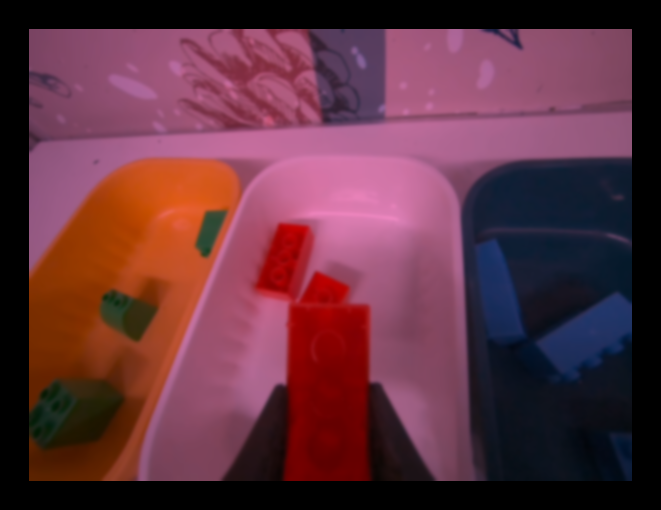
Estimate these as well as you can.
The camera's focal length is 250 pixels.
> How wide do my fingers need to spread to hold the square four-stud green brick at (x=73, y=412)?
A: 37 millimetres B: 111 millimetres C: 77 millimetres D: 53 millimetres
D
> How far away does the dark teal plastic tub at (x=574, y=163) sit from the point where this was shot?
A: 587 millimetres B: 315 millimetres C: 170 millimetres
C
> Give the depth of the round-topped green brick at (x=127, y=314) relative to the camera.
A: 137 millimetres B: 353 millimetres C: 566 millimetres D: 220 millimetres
D
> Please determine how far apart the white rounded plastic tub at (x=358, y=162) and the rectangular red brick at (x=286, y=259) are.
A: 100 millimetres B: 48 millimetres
A
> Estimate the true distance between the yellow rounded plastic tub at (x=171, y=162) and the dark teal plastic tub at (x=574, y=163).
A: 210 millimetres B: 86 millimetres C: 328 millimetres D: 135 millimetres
C
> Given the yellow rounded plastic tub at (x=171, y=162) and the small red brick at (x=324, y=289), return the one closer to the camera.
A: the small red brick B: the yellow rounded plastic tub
A
